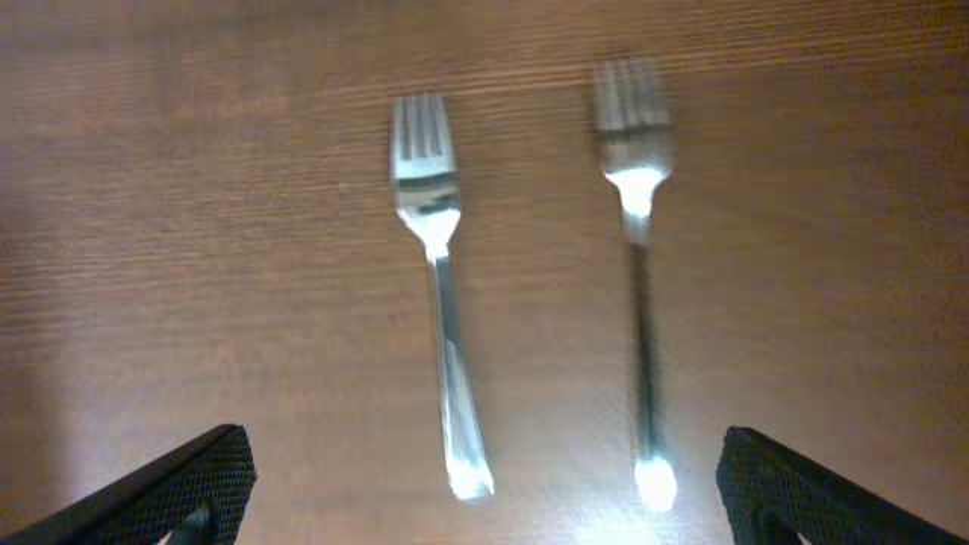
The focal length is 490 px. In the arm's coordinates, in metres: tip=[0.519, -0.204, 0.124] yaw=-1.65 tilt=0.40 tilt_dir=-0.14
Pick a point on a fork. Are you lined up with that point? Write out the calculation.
Fork: at (421, 153)
Going straight down, the gripper lands at: (474, 337)
Offset right in the picture ≈ -0.024 m
Offset up in the picture ≈ 0.081 m
Picture right, in the arm's axes = (cos(yaw), sin(yaw)) = (cos(-1.65), sin(-1.65)) = (-0.079, -0.997)
Picture up, in the arm's axes = (-sin(yaw), cos(yaw)) = (0.997, -0.079)
Move = offset right × picture right + offset up × picture up = -0.024 × (-0.079, -0.997) + 0.081 × (0.997, -0.079) = (0.083, 0.018) m
Goal = tip + move = (0.519, -0.204) + (0.083, 0.018) = (0.602, -0.186) m
Length of the move = √(0.083² + 0.018²) = 0.085 m
Lined up (within 0.02 m)? 0.085 ≥ 0.02, so no
